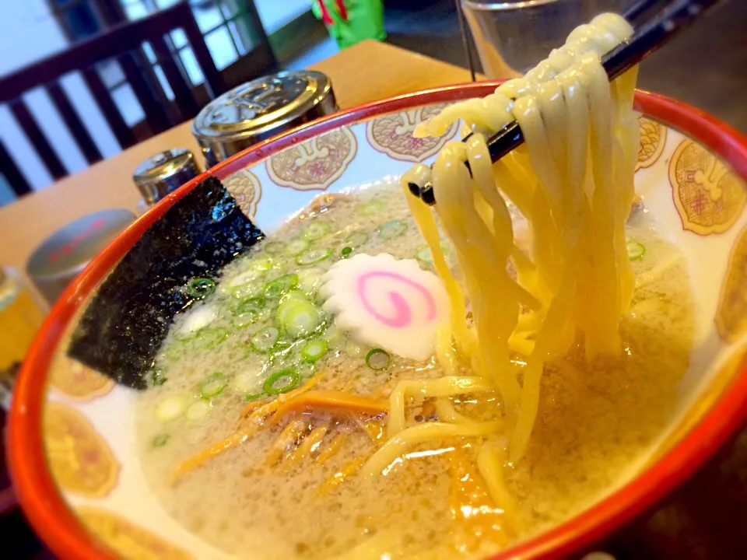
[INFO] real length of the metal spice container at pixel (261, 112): 8.8 cm
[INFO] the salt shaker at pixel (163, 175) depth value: 49.9 cm
